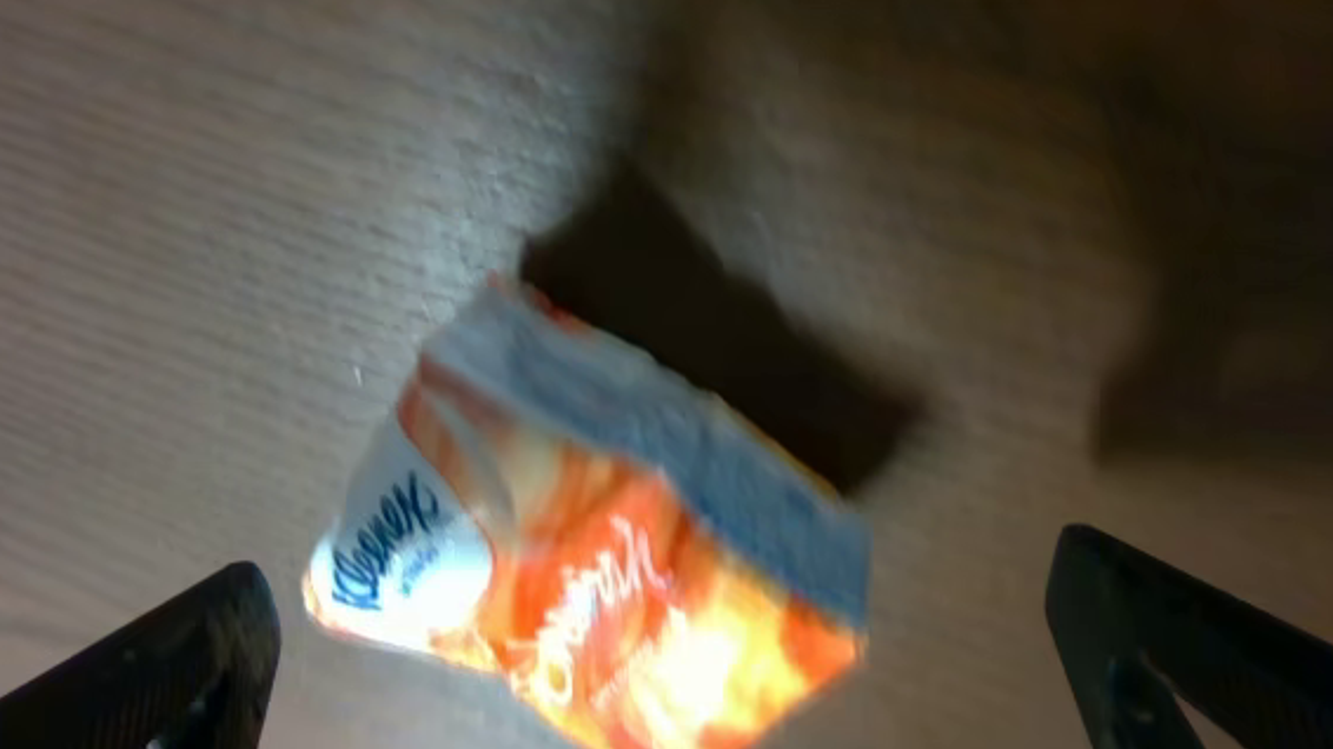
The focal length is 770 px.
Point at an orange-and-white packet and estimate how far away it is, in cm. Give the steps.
Pixel: (587, 545)
Edges: (378, 433), (838, 673)
Span in pixels = √((838 − 378)² + (673 − 433)²) = 519 px
Physical span ≈ 6.4 cm
Depth = focal length × physical span / span in pixels = 770 × 6.4 / 519 = 9.5 cm
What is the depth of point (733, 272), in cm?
10.9
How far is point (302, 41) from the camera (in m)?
0.108
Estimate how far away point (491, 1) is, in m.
0.100
